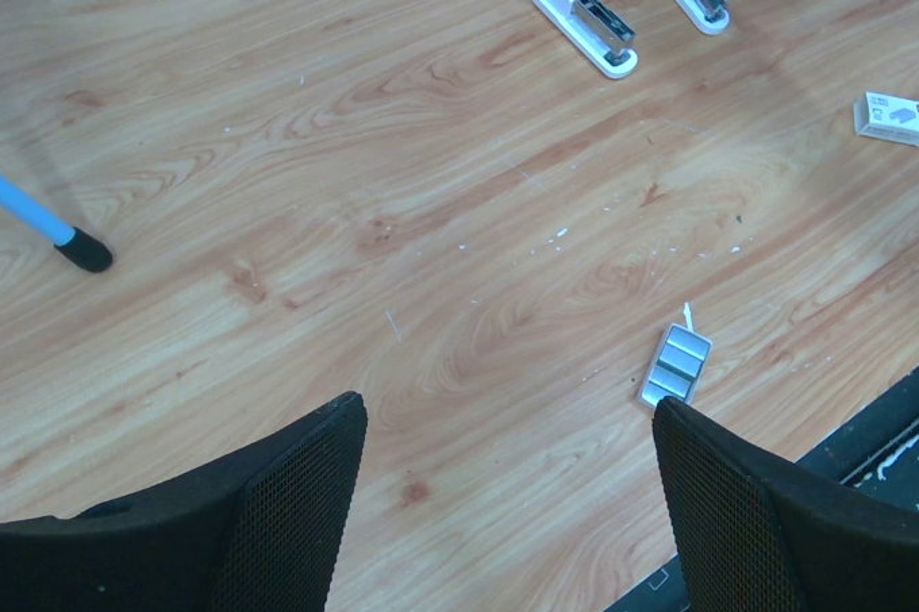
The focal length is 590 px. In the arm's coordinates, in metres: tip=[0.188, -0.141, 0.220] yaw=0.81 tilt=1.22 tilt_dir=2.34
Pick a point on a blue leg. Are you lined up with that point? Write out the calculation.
Blue leg: at (10, 203)
Going straight down, the gripper lands at: (476, 482)
Gap right in the picture: about -0.257 m
Gap up in the picture: about 0.131 m
Picture right, in the arm's axes = (cos(yaw), sin(yaw)) = (cos(0.81), sin(0.81)) = (0.689, 0.724)
Picture up, in the arm's axes = (-sin(yaw), cos(yaw)) = (-0.724, 0.689)
Move = gap right * picture right + gap up * picture up = -0.257 * (0.689, 0.724) + 0.131 * (-0.724, 0.689) = (-0.272, -0.096) m
Goal = tip + move = (0.188, -0.141) + (-0.272, -0.096) = (-0.084, -0.237) m
Length of the move = sqrt((-0.272)^2 + (-0.096)^2) = 0.288 m
Lined up (within 0.02 m)? 0.288 >= 0.02, so no
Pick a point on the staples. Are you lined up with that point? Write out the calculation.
Staples: at (676, 366)
Going straight down, the gripper lands at: (476, 482)
Gap right in the picture: about 0.124 m
Gap up in the picture: about 0.073 m
Picture right, in the arm's axes = (cos(yaw), sin(yaw)) = (cos(0.81), sin(0.81)) = (0.689, 0.724)
Picture up, in the arm's axes = (-sin(yaw), cos(yaw)) = (-0.724, 0.689)
Move = gap right * picture right + gap up * picture up = 0.124 * (0.689, 0.724) + 0.073 * (-0.724, 0.689) = (0.033, 0.140) m
Goal = tip + move = (0.188, -0.141) + (0.033, 0.140) = (0.221, -0.001) m
Length of the move = sqrt(0.033^2 + 0.140^2) = 0.144 m
Lined up (within 0.02 m)? 0.144 >= 0.02, so no
